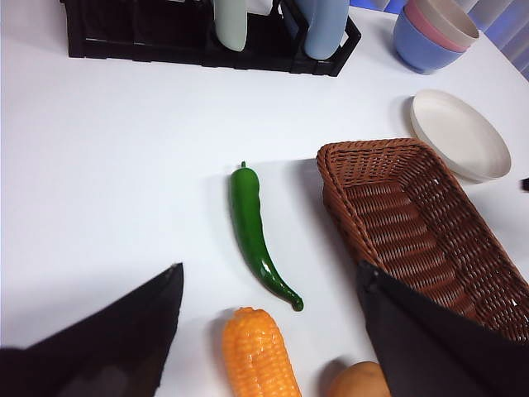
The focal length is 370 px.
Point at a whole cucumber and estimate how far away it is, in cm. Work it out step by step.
Position in the image: (254, 236)
Endpoints: (234, 172), (278, 297)
Size in pixels = √((278 − 234)² + (297 − 172)²) = 133 px
Real size ≈ 14.0 cm
Distance = focal length × real size / size in pixels = 370 × 14.0 / 133 = 38.9 cm
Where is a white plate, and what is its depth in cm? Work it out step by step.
Position in the image: (459, 135)
Endpoints: (416, 94), (502, 176)
Size in pixels = √((502 − 416)² + (176 − 94)²) = 119 px
Real size ≈ 19.9 cm
Distance = focal length × real size / size in pixels = 370 × 19.9 / 119 = 61.9 cm
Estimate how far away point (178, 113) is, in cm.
46.1
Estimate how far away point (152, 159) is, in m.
0.410
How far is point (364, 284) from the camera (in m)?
0.121
